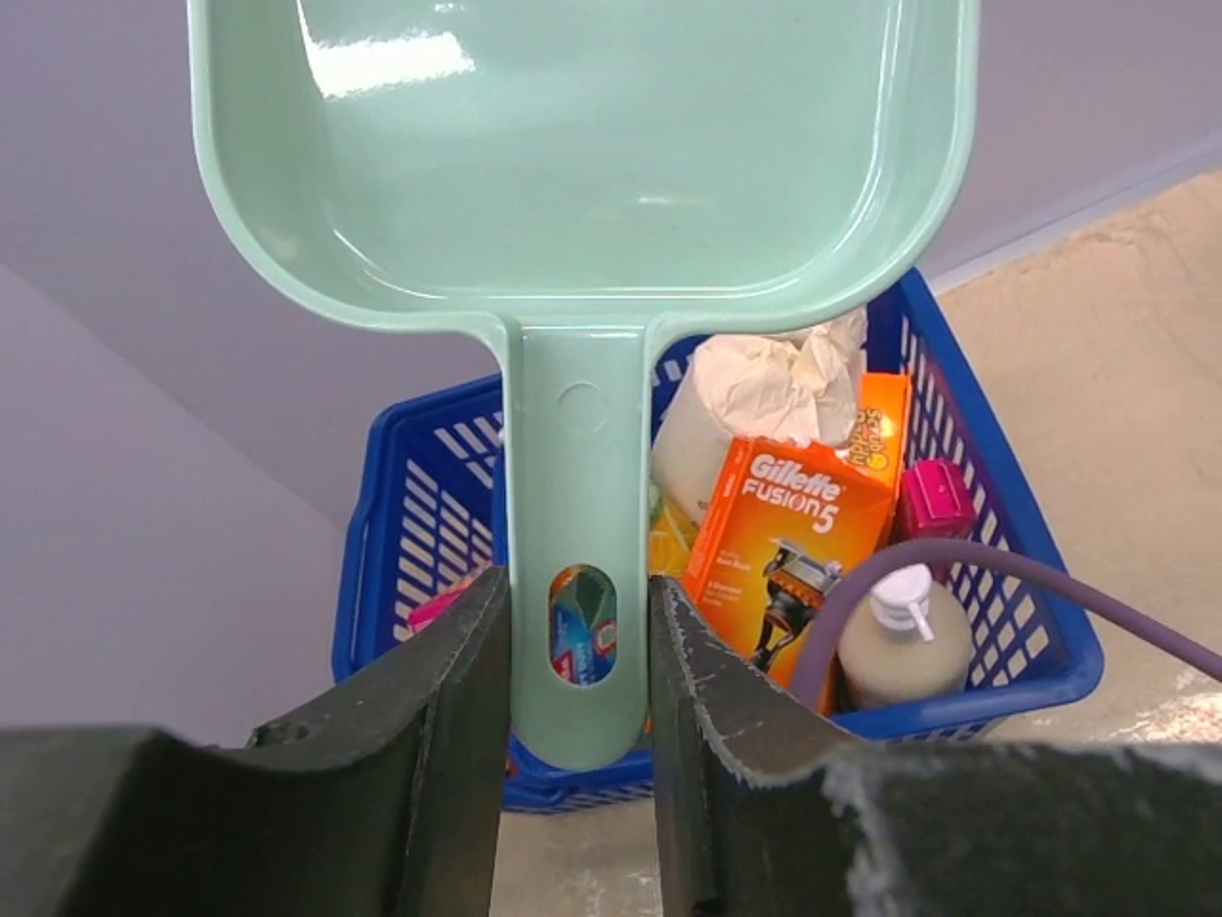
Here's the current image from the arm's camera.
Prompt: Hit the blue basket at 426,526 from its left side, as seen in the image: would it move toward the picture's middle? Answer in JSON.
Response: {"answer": "yes"}

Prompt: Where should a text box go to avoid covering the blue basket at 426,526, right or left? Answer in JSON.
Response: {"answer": "right"}

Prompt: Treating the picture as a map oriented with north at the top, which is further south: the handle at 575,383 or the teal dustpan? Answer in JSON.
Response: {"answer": "the handle"}

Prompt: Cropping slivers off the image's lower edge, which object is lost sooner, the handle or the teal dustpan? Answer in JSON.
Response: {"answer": "the handle"}

